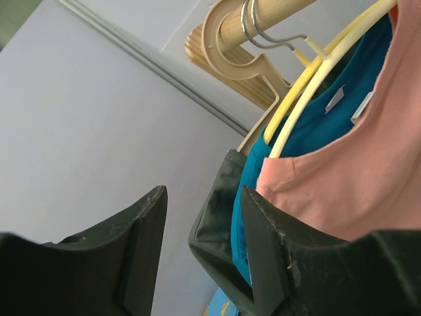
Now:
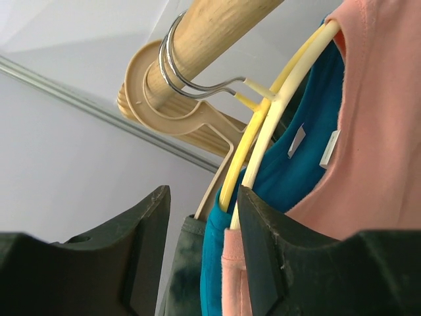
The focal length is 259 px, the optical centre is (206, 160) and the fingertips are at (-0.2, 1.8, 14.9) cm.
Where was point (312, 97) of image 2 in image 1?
[358, 62]
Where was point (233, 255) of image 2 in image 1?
[267, 177]
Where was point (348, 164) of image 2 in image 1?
[375, 125]
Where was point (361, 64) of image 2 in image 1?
[407, 37]
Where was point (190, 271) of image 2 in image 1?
[226, 192]
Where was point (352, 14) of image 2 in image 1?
out of view
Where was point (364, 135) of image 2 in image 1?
[395, 101]
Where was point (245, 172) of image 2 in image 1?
[287, 118]
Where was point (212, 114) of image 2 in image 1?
[267, 67]
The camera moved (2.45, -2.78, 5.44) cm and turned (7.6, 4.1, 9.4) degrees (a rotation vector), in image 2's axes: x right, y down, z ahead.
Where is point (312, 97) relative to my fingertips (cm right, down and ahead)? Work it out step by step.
In image 1: (358, 62)
Lens distortion: small
With the camera's turn undone = (358, 62) rotated by (-7.6, -4.1, -9.4) degrees = (314, 82)
Shift in y = 82 − 97 = -15 px
Pixels from centre = 82 − 160 = -78 px
Depth = (focal length × move down − pixels from centre × move ahead) / shift = (259 × (-2.78) − (-78) × 5.44) / (-15) = (-720.02 − (-424.32)) / (-15) = -295.7 / (-15) = 19.7 cm
Right of the camera = (x − centre x) × depth / focal length = (312 − 206) × 19.7 / 259 = 8.1 cm
Down from the camera = (y − centre y) × depth / focal length = (97 − 160) × 19.7 / 259 = -4.8 cm
Offset = (right, down, depth) − fingertips = (8.1, -4.8, 19.7) − (-0.2, 1.8, 14.9) = (8.3, -6.6, 4.8) cm
Would the fingertips close on that exact spot? no
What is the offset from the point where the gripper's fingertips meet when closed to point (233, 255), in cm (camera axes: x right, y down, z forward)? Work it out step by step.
In image 1: (267, 177)
Lens distortion: small
With the camera's turn undone = (267, 177) rotated by (-7.6, -4.1, -9.4) degrees = (253, 203)
Shift in y = 203 − 255 = -52 px
Pixels from centre = 203 − 160 = 43 px
Depth = (focal length × move down − pixels from centre × move ahead) / shift = (259 × (-2.78) − 43 × 5.44) / (-52) = (-720.02 − 233.92) / (-52) = -953.94 / (-52) = 18.3 cm
Right of the camera = (x − centre x) × depth / focal length = (233 − 206) × 18.3 / 259 = 1.9 cm
Down from the camera = (y − centre y) × depth / focal length = (255 − 160) × 18.3 / 259 = 6.7 cm
Offset = (right, down, depth) − fingertips = (1.9, 6.7, 18.3) − (-0.2, 1.8, 14.9) = (2.1, 4.9, 3.4) cm
Would the fingertips close on that exact spot? no
